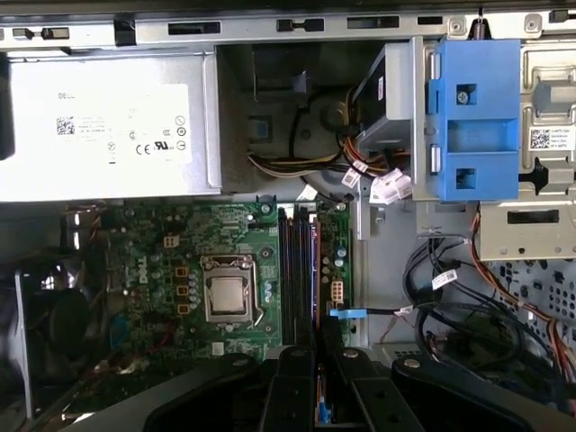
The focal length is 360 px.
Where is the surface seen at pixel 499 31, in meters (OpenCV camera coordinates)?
(0.110, -0.098, 0.183)

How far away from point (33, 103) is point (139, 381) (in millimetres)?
247

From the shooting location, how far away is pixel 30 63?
193 mm

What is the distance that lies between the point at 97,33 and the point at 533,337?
1.231ft

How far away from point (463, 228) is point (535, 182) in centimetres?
11.0

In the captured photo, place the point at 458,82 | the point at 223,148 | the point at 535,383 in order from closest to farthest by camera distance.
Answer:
1. the point at 458,82
2. the point at 223,148
3. the point at 535,383

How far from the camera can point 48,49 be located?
185 millimetres

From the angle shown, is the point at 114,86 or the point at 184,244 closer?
the point at 114,86

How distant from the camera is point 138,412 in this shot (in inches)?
3.17

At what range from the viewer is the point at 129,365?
354mm

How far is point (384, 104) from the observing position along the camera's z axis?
198mm

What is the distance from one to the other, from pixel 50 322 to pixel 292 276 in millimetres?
194

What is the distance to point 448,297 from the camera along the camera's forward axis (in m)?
0.352

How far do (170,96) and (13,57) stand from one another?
0.086m

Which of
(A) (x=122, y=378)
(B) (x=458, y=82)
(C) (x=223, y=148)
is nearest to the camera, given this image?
(B) (x=458, y=82)

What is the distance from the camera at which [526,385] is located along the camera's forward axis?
0.915ft

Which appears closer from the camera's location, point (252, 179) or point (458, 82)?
point (458, 82)

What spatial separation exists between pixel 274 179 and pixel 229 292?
118mm

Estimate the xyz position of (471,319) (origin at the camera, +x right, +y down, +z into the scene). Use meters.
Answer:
(0.184, 0.101, 0.356)

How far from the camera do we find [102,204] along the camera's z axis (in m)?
0.315

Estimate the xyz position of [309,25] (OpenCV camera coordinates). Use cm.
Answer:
(1.1, -10.0, 18.2)

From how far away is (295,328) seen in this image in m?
0.343

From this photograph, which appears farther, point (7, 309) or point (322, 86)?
point (322, 86)
